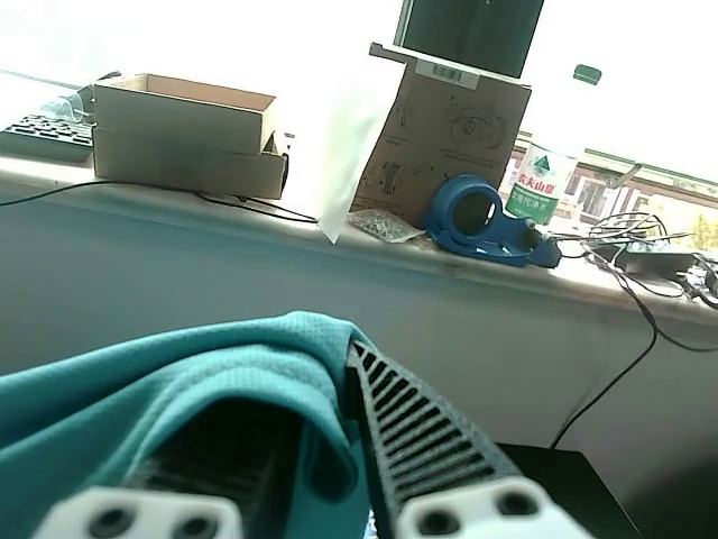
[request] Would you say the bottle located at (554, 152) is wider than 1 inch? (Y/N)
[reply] Y
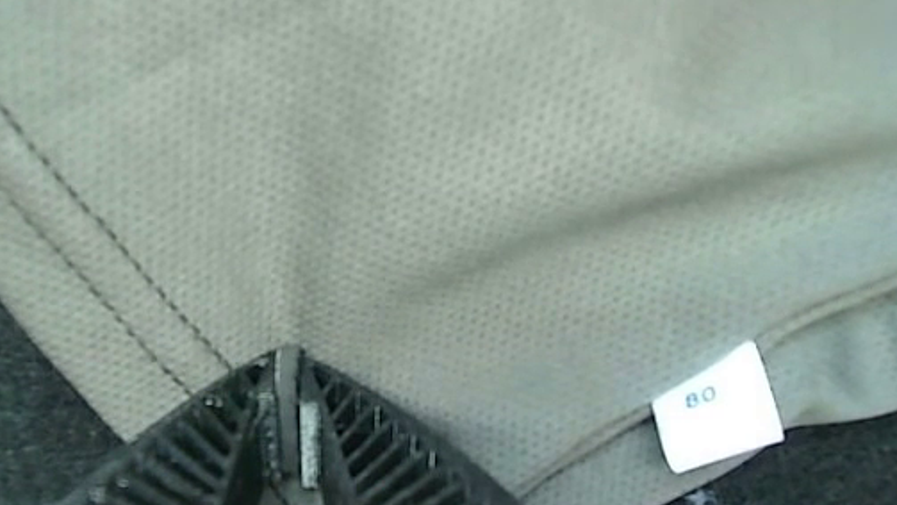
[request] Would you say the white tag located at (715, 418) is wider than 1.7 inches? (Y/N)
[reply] N
